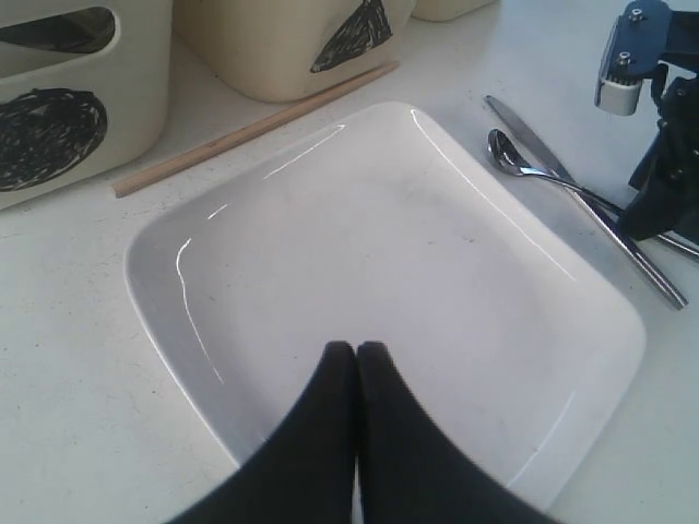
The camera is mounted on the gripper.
Operator: What depth does the camera see the spot at pixel (263, 313) at? No need to be exact.
Robot: approximately 30 cm
Operator: Range to the spot at pixel (142, 73)? No need to be exact.
Robot: approximately 27 cm
Operator: Could you estimate how far the spot at pixel (301, 318) is from the camera? No need to be exact.
Robot: approximately 30 cm
Operator: Which sits closer to the camera, the spot at pixel (382, 19) or the spot at pixel (22, 346), in this frame?
Robot: the spot at pixel (22, 346)
Operator: distance the spot at pixel (301, 318) and the spot at pixel (22, 346)
No need to be exact.
Robot: approximately 14 cm
